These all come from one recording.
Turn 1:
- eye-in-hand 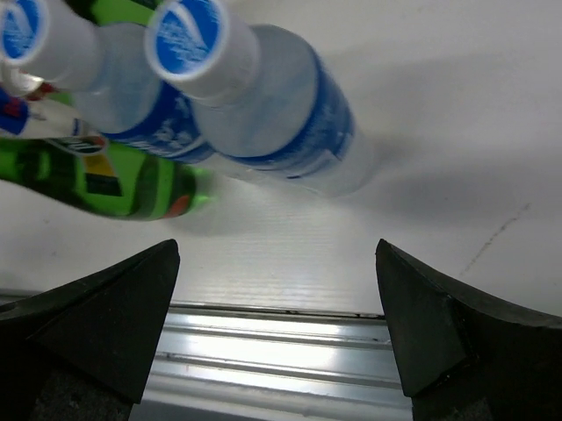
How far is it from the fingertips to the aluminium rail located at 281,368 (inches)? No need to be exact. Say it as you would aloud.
eight inches

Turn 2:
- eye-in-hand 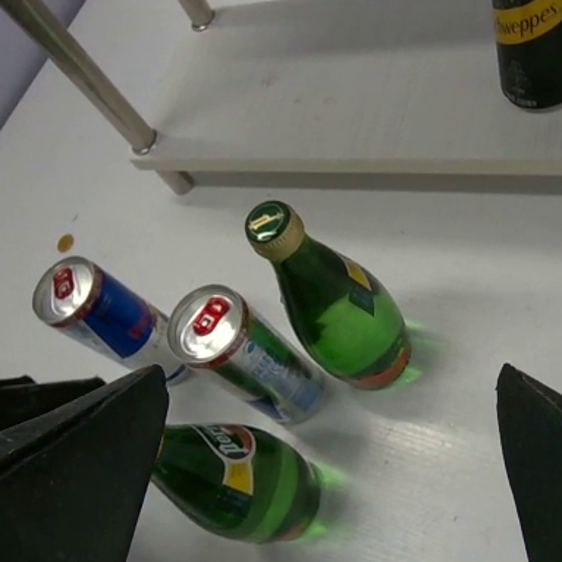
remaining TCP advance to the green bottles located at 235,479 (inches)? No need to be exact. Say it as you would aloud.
two inches

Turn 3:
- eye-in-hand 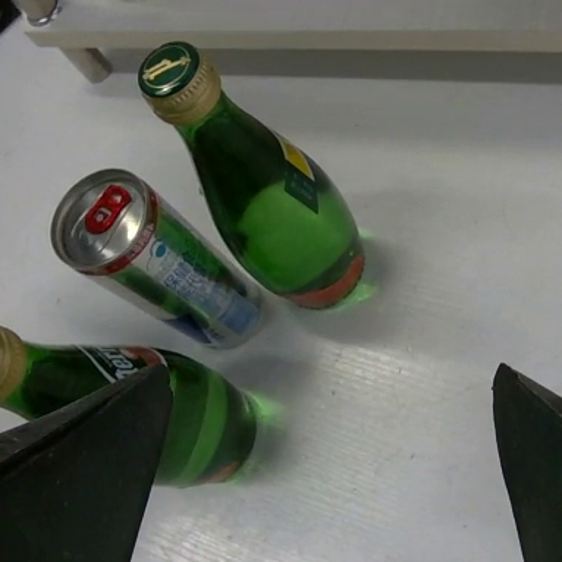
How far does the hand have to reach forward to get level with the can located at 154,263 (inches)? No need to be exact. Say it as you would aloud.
four inches

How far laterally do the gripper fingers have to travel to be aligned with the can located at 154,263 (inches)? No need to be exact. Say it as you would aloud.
three inches left

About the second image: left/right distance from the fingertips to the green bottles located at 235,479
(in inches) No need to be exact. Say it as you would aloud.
two inches left

